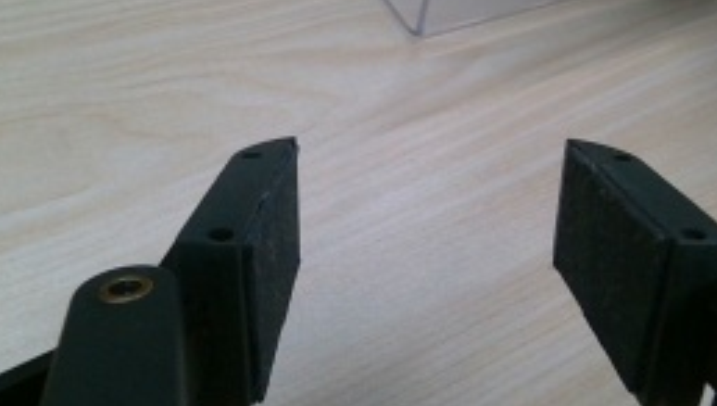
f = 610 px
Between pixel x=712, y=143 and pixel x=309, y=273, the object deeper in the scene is pixel x=712, y=143.
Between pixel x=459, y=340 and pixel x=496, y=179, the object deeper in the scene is pixel x=496, y=179.
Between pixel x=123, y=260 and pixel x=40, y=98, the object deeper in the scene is pixel x=40, y=98.
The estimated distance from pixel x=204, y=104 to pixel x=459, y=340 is 10 centimeters.
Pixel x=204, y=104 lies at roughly 18 centimeters from the camera.
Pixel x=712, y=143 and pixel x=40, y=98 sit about 21 centimeters from each other.
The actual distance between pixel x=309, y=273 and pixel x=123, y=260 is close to 4 centimeters.
